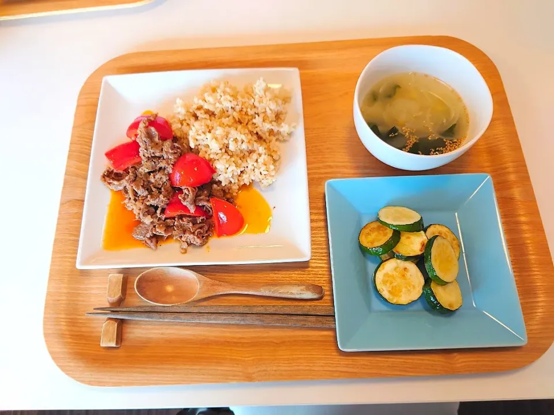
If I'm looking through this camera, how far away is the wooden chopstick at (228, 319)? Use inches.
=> It's 15.8 inches away.
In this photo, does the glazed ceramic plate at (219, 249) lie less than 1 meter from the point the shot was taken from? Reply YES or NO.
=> YES.
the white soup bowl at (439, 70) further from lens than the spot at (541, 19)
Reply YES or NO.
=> NO.
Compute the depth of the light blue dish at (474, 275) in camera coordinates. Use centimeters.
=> Roughly 41.5 centimeters from the viewpoint.
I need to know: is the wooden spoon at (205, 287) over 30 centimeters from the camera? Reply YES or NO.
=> YES.
